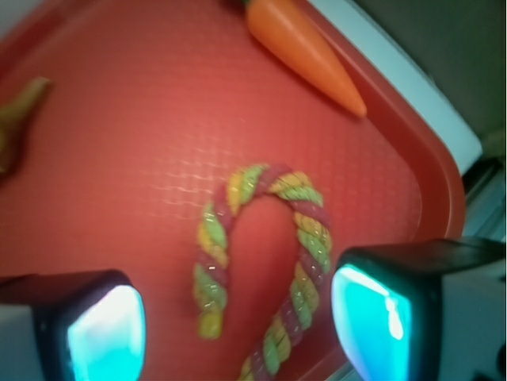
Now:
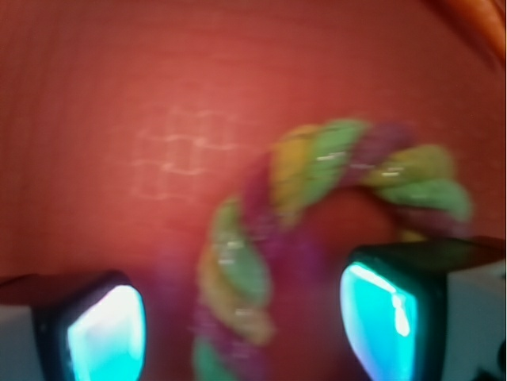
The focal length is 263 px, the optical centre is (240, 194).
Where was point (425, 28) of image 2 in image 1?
[311, 108]
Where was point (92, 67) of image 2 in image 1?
[140, 141]
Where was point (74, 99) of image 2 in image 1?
[132, 158]
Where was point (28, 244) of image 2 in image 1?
[110, 231]
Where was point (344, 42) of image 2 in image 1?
[265, 122]
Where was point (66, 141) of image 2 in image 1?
[129, 179]
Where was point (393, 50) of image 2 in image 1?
[291, 123]
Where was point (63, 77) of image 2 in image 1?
[126, 147]
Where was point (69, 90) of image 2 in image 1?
[129, 153]
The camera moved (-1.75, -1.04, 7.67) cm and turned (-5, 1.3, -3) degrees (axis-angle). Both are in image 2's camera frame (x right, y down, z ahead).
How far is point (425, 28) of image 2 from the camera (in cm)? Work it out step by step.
In image 1: (311, 108)
Lens distortion: too large to triangulate
Depth ≈ 7.7 cm
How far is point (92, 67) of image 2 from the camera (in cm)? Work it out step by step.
In image 1: (140, 141)
Lens distortion: too large to triangulate
Depth ≈ 7.4 cm
